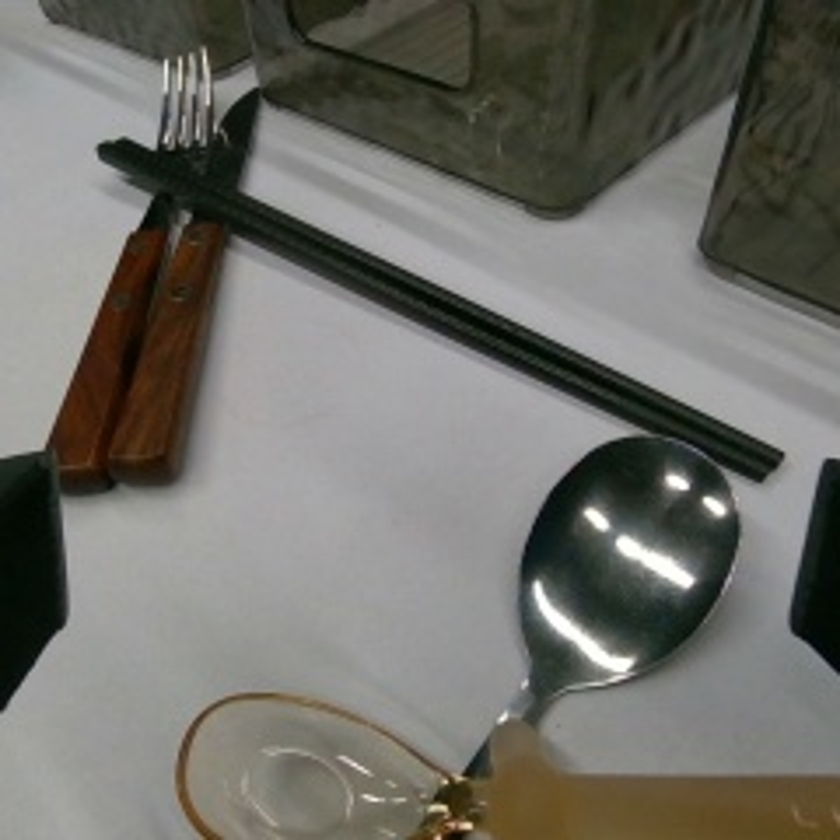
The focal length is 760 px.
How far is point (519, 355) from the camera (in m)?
0.19
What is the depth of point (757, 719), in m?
0.13
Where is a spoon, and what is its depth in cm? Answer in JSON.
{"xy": [624, 561], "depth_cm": 14.1}
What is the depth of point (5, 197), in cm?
28.4
